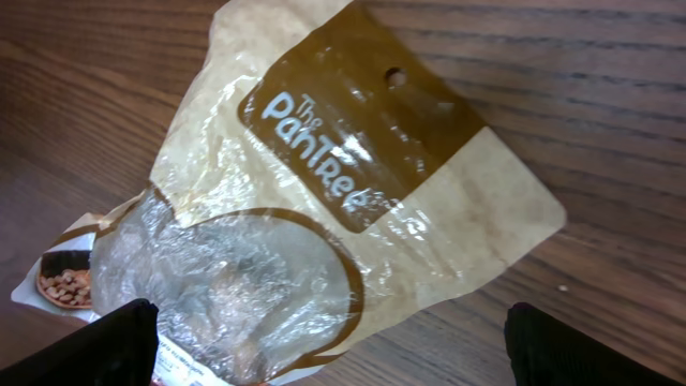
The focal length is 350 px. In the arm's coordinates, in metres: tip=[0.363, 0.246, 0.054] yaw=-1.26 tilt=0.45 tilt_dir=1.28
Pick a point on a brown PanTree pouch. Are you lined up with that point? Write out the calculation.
Brown PanTree pouch: at (341, 204)
Where the gripper would land: (385, 256)
Error right in the picture ≈ -0.016 m
Error up in the picture ≈ 0.022 m
Picture right, in the arm's axes = (cos(yaw), sin(yaw)) = (cos(-1.26), sin(-1.26)) = (0.306, -0.952)
Picture up, in the arm's axes = (-sin(yaw), cos(yaw)) = (0.952, 0.306)
Move = error right × picture right + error up × picture up = -0.016 × (0.306, -0.952) + 0.022 × (0.952, 0.306) = (0.016, 0.022) m
New position = tip + move = (0.363, 0.246) + (0.016, 0.022) = (0.379, 0.268) m
Length of the move = √(0.016² + 0.022²) = 0.027 m
Lined up (within 0.02 m)? 0.027 ≥ 0.02, so no
